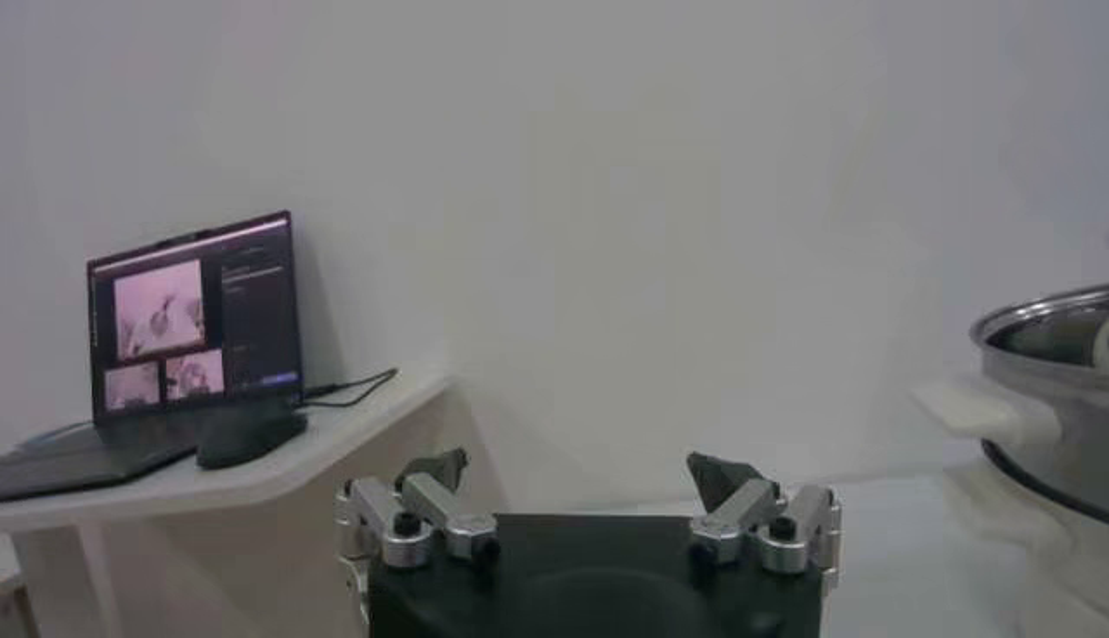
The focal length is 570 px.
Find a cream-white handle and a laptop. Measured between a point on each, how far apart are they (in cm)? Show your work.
Cream-white handle: pixel (976, 406), depth ≈ 31.0 cm
Laptop: pixel (194, 333), depth ≈ 80.4 cm
Gap in the image plane ≈ 74.6 cm
Depth gap = 80.4 − 31.0 = 49.4 cm
Distance = √(gap in the image plane² + depth gap²) = √(74.6² + 49.4²) = 89.5 cm
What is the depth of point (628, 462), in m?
0.728
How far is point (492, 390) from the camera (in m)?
0.761
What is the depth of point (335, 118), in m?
0.767
